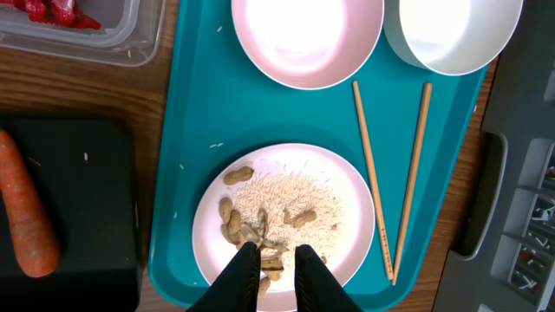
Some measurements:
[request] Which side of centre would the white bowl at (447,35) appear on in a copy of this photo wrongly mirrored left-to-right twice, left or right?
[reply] Right
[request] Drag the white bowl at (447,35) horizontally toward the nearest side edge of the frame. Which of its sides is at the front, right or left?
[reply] Right
